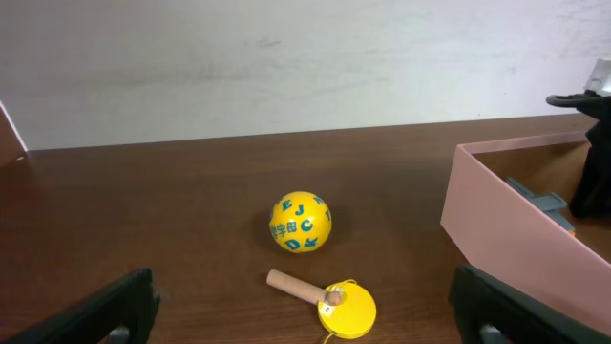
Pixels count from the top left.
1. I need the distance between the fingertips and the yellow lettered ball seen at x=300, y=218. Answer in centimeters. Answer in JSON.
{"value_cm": 22.6}
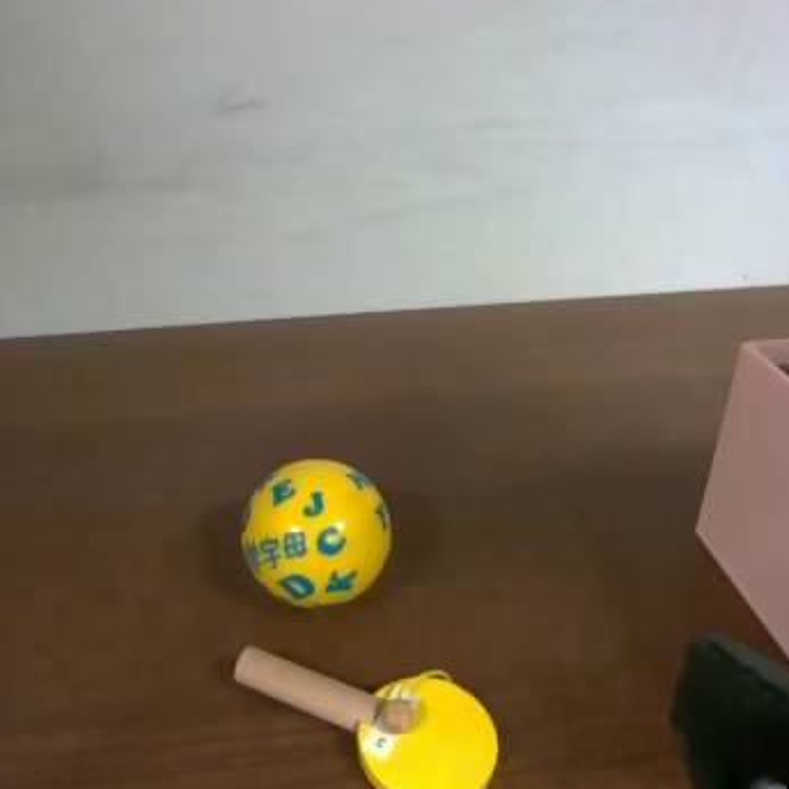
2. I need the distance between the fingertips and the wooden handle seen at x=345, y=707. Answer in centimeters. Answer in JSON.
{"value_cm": 19.5}
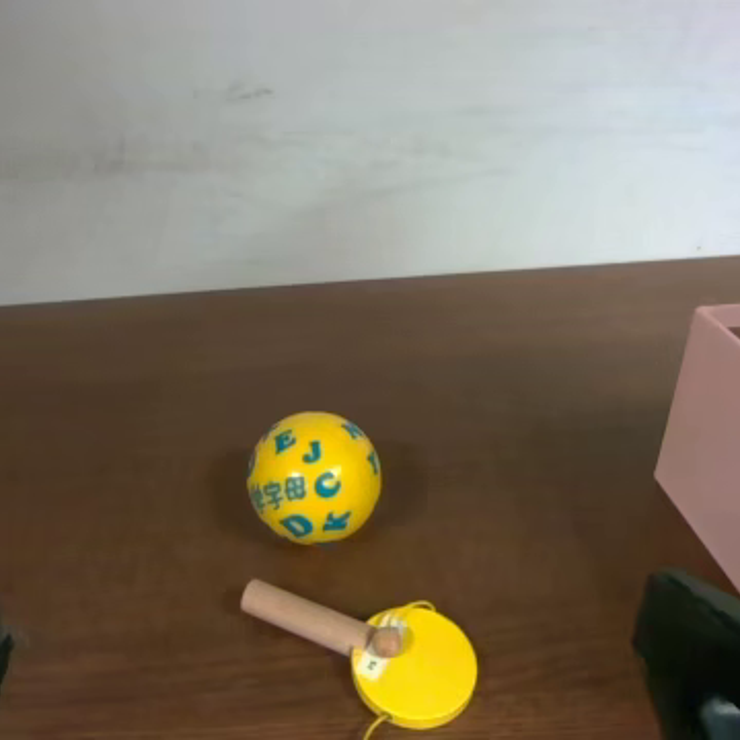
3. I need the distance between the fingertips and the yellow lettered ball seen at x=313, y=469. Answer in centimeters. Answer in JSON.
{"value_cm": 20.7}
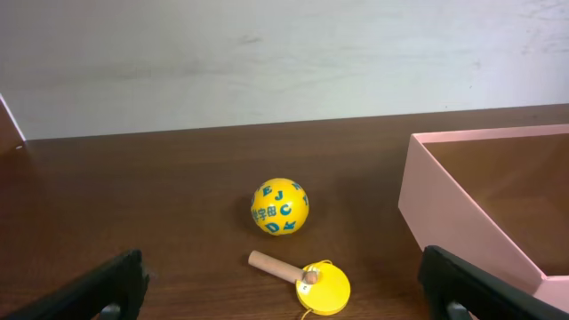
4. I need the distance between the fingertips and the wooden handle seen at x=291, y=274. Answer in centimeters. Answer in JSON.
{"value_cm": 19.4}
